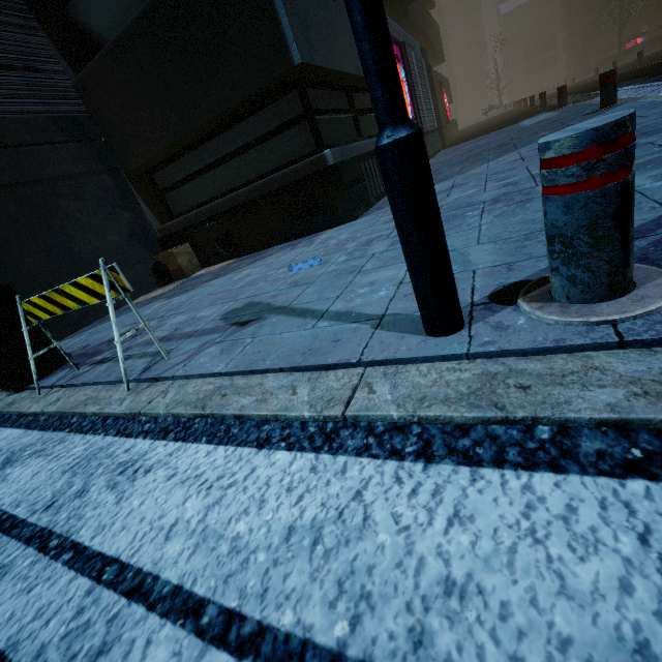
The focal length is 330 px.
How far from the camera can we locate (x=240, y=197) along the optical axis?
541cm

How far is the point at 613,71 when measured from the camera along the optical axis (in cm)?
552

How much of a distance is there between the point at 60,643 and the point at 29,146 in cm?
667

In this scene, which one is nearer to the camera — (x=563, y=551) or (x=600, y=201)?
(x=563, y=551)

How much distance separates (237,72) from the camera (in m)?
4.45

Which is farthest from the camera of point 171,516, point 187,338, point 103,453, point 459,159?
point 459,159

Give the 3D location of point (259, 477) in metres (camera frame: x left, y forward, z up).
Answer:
(0.24, 1.09, -0.48)

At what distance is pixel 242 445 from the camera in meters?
1.29

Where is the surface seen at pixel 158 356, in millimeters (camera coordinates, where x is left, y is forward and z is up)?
(1272, 2445, -187)

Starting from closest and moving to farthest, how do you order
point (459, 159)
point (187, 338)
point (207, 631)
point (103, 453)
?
point (207, 631) → point (103, 453) → point (187, 338) → point (459, 159)

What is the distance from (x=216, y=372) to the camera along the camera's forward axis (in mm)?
1799

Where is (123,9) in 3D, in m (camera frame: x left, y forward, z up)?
(3.17, 5.07, 4.92)

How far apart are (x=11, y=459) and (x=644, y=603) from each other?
2703 mm

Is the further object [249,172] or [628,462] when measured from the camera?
[249,172]

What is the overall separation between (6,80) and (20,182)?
4.88 ft

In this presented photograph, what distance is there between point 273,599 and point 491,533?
491 millimetres

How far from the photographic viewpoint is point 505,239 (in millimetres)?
1986

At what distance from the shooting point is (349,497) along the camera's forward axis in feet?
2.94

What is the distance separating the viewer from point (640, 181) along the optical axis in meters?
2.02

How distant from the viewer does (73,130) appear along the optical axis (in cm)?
546

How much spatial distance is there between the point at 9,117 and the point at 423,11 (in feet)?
65.0

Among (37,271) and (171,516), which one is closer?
(171,516)

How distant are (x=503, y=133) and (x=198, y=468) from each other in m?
11.1
